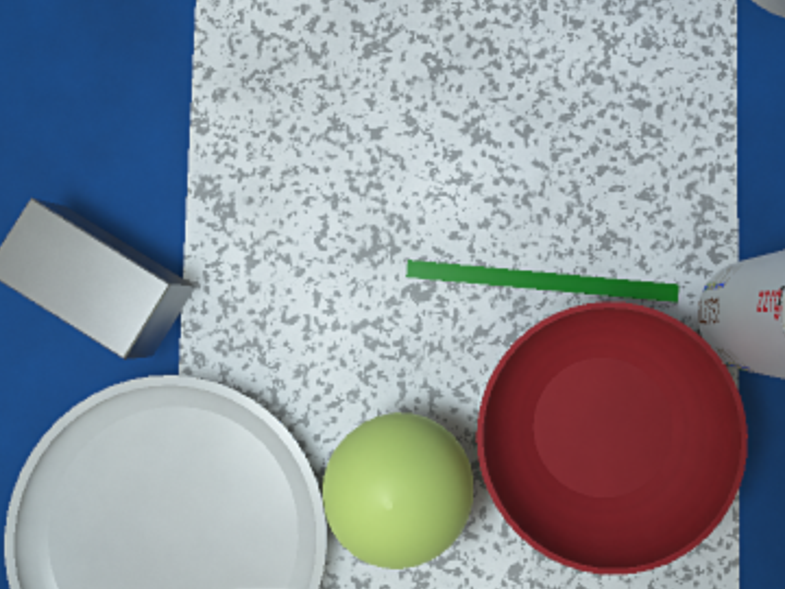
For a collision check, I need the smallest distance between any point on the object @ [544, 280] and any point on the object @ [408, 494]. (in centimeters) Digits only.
7
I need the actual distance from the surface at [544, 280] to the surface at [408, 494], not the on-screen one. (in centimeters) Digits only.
12
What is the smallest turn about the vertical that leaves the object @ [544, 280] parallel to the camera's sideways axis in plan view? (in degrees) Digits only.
6
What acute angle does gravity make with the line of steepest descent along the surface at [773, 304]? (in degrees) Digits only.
1
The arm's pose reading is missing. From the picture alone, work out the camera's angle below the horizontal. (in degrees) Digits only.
82
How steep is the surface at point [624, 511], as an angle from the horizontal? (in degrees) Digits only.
34
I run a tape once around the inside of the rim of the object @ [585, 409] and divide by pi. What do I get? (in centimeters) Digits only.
11
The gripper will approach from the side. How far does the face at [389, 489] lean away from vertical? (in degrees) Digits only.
80
